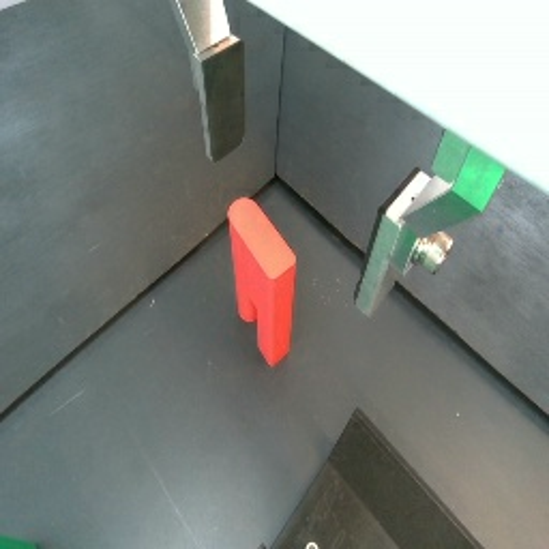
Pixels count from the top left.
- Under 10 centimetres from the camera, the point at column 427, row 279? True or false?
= False.
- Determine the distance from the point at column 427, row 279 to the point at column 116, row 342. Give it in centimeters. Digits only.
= 30.0
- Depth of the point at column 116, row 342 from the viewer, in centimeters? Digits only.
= 31.7
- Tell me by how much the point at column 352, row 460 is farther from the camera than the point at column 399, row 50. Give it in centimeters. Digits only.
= 18.0
